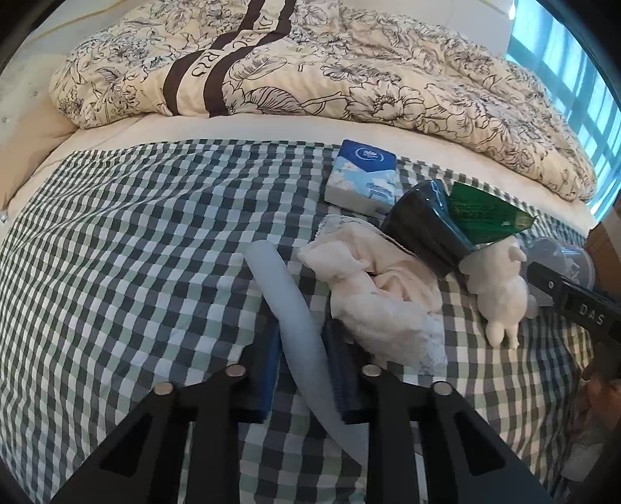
### Depth estimate for the surface at column 240, row 270, please.
(a) 0.100 m (b) 0.144 m
(b)

### closest to cam between the surface at column 436, row 376 and the surface at column 151, row 143?
(a) the surface at column 151, row 143 (b) the surface at column 436, row 376
(b)

### The surface at column 345, row 415 is it farther from camera than the surface at column 492, row 275?
(a) No (b) Yes
(a)

### How far back from the lens is the surface at column 480, row 291?
(a) 0.067 m (b) 0.127 m
(b)

